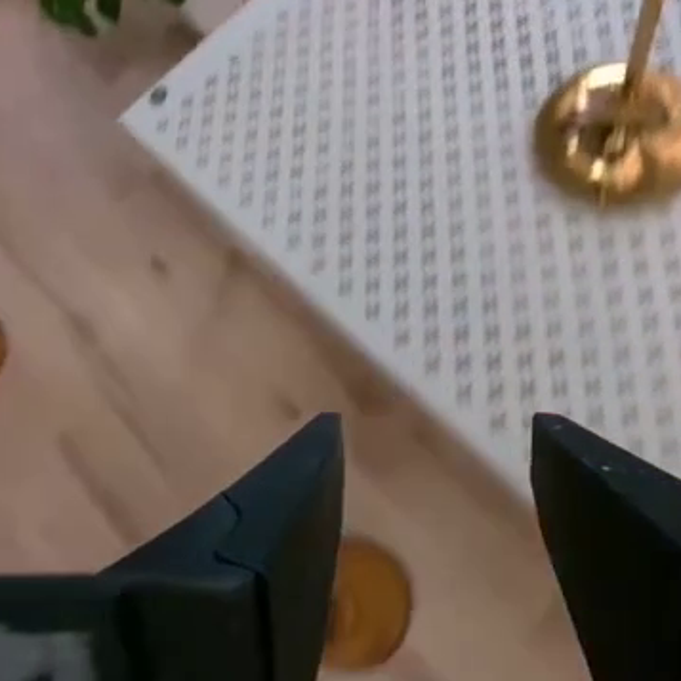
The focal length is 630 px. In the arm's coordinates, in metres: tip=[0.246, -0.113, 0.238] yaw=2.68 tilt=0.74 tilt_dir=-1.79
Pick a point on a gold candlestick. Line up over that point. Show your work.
Gold candlestick: at (620, 126)
Spot straight below the gripper: (513, 532)
Error right in the image ~ 0.056 m
Error up in the image ~ 0.136 m
Image right, in the arm's axes = (cos(yaw), sin(yaw)) = (cos(2.68), sin(2.68)) = (-0.895, 0.445)
Image up, in the arm's axes = (-sin(yaw), cos(yaw)) = (-0.445, -0.895)
Move = error right * image right + error up * image up = 0.056 * (-0.895, 0.445) + 0.136 * (-0.445, -0.895) = (-0.111, -0.097) m
Target = tip + move = (0.246, -0.113) + (-0.111, -0.097) = (0.135, -0.210) m
Distance to move = sqrt((-0.111)**2 + (-0.097)**2) = 0.147 m
Already lined up (within 0.02 m)? 0.147 >= 0.02, so no
